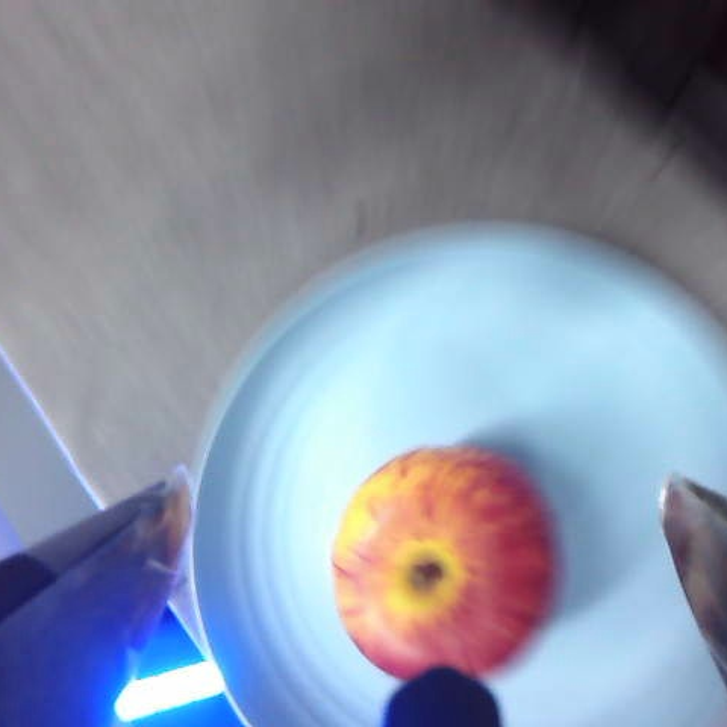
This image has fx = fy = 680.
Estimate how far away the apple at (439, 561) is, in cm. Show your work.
Actual span ≈ 6.1 cm
Endpoints: (334, 566), (554, 557)
Apparent span = √((554 - 334)² + (566 - 557)²) = 220 px
Depth = focal length · actual span / apparent span = 680 · 6.1 / 220 = 18.9 cm
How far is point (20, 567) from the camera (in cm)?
7.1
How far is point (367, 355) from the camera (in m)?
0.26
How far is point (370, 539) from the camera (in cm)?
18.3
